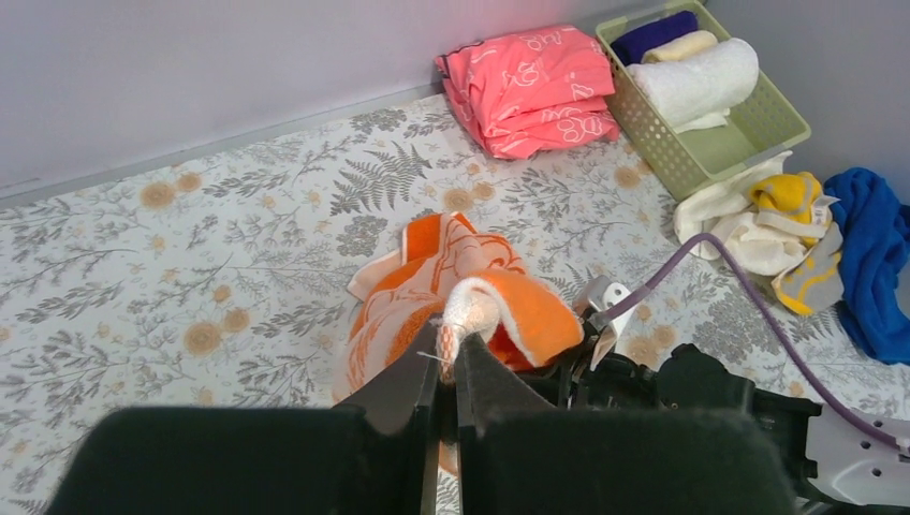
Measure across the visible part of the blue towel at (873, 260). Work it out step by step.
Real span ≈ 27.2 cm
Edges: (863, 169), (886, 362)
Apparent span = √((886 − 863)² + (362 − 169)²) = 194 px
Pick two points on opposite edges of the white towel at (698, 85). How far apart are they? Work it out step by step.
Real span ≈ 8.7 cm
Edges: (691, 57), (705, 114)
Apparent span = √((705 − 691)² + (114 − 57)²) = 59 px
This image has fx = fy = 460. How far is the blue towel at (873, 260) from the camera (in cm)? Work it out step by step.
Distance from the camera = focal length × real span ÷ apparent span = 460 × 27.2 ÷ 194 = 64.5 cm
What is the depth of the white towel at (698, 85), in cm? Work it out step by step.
Distance from the camera = focal length × real span ÷ apparent span = 460 × 8.7 ÷ 59 = 67.8 cm
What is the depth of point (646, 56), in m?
0.697
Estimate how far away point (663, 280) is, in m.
0.639
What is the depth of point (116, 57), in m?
0.468
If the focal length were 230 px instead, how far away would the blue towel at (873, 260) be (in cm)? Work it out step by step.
Distance from the camera = focal length × real span ÷ apparent span = 230 × 27.2 ÷ 194 = 32.2 cm
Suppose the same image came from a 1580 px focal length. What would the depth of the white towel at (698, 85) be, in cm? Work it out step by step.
Distance from the camera = focal length × real span ÷ apparent span = 1580 × 8.7 ÷ 59 = 233.0 cm
